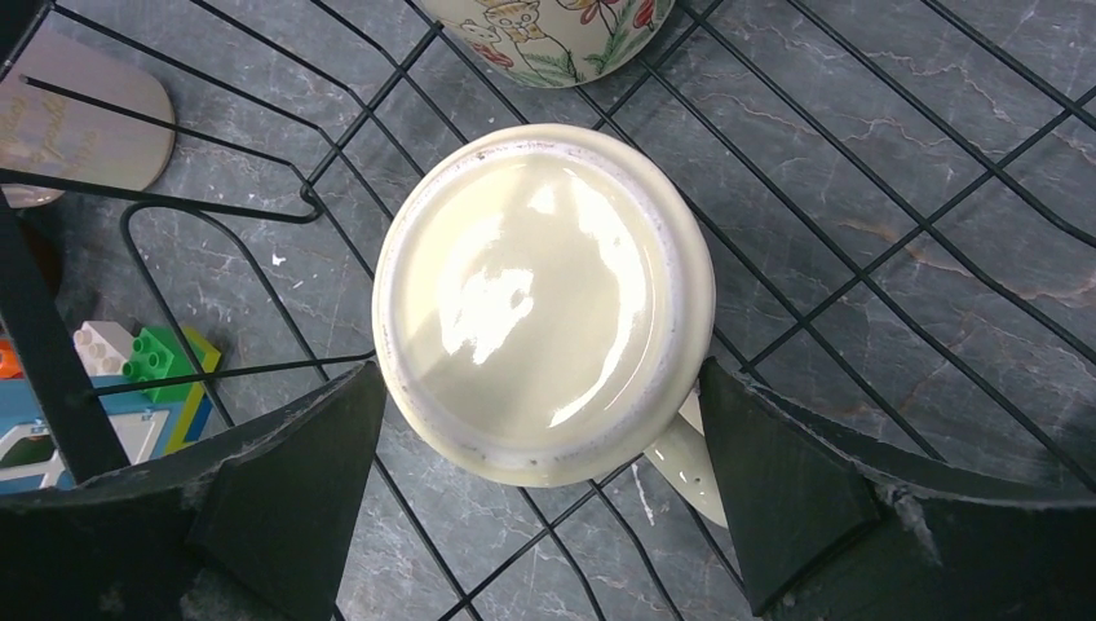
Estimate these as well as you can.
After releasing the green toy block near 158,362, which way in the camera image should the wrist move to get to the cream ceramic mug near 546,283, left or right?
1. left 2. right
2.
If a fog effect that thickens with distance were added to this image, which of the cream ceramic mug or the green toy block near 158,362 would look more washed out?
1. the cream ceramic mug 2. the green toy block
2.
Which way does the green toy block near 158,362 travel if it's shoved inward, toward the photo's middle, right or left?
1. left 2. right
2.
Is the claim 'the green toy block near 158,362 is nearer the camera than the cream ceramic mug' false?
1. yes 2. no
1.
